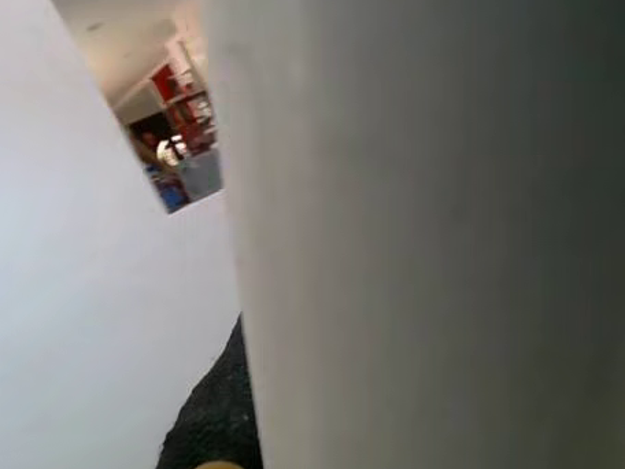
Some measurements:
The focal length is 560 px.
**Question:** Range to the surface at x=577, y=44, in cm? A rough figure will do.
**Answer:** Maybe 4 cm.

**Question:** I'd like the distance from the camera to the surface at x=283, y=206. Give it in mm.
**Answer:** Around 56 mm.

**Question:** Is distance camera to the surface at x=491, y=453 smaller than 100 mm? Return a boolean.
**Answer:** true

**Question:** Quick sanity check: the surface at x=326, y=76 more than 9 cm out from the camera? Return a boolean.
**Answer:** false

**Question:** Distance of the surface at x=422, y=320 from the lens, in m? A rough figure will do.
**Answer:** Approximately 0.05 m.

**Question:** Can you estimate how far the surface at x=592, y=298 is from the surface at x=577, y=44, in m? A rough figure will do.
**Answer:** Around 0.02 m.

